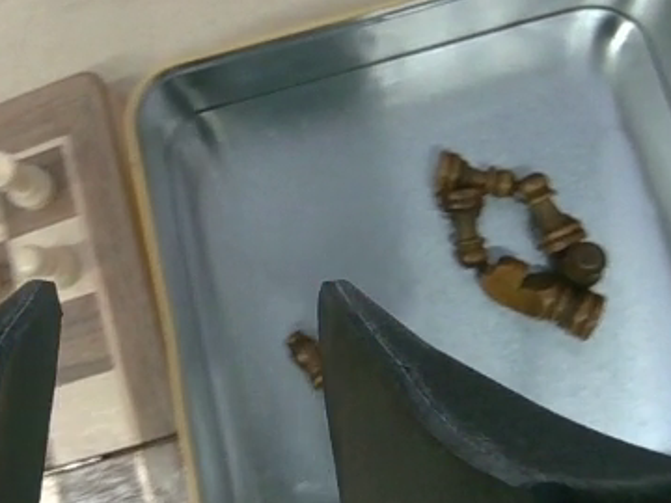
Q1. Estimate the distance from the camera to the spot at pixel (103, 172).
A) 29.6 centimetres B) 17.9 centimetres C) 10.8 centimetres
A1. A

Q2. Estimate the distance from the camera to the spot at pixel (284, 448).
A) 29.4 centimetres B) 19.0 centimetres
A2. A

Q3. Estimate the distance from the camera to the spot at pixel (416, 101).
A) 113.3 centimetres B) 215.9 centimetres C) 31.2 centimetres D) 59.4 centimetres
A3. C

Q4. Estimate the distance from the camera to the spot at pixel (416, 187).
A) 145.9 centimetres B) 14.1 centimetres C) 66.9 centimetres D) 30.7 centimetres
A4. D

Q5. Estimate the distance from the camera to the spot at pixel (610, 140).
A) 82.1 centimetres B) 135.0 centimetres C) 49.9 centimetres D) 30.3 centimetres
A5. D

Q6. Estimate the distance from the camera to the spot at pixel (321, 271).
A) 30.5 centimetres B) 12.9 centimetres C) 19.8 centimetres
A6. A

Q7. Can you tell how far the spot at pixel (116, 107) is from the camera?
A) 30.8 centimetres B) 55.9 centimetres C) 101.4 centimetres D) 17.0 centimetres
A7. A

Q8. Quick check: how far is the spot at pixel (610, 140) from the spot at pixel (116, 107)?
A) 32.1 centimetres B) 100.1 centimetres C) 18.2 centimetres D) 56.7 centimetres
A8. C

